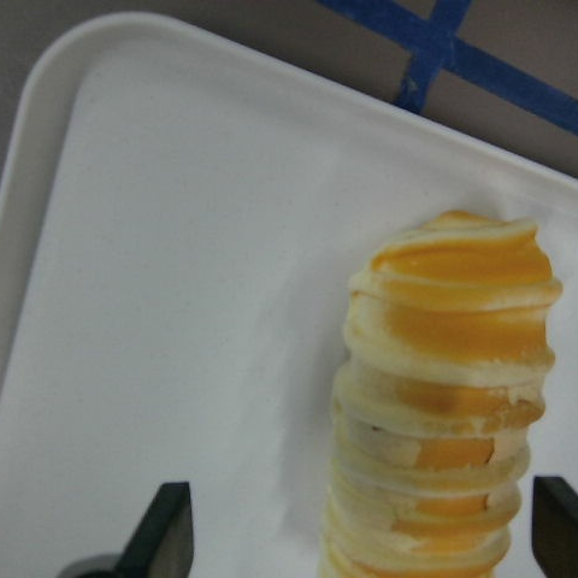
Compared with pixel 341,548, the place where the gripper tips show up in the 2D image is higher.
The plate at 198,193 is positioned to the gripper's left.
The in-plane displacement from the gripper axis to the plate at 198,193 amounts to 4.9 centimeters left and 8.5 centimeters up.
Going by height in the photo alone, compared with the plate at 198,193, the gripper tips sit lower.
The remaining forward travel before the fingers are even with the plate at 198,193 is 2.5 centimeters.
